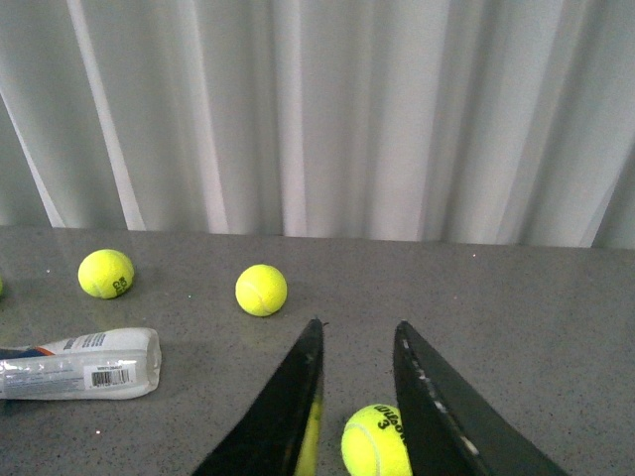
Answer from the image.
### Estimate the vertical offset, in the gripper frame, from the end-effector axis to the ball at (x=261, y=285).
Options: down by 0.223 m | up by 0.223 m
down by 0.223 m

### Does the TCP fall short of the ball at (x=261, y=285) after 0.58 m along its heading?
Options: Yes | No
No

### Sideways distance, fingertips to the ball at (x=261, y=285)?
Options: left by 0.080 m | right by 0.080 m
left by 0.080 m

